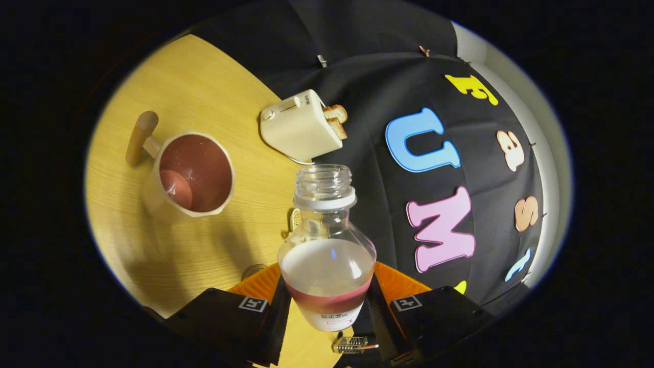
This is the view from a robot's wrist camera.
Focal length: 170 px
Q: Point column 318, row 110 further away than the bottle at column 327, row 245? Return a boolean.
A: true
